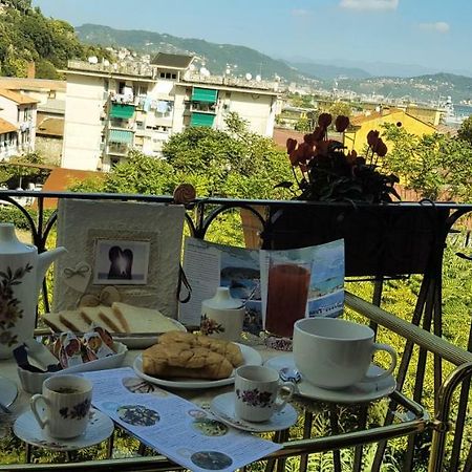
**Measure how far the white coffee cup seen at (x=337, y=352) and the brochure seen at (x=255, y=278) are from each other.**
Straight line: 0.33 metres.

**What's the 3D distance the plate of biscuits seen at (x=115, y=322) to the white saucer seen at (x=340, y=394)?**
Around 0.36 metres.

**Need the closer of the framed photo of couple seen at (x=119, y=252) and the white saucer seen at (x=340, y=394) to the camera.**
the white saucer

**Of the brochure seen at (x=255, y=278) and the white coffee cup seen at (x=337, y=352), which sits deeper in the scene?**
The brochure lies farther out.

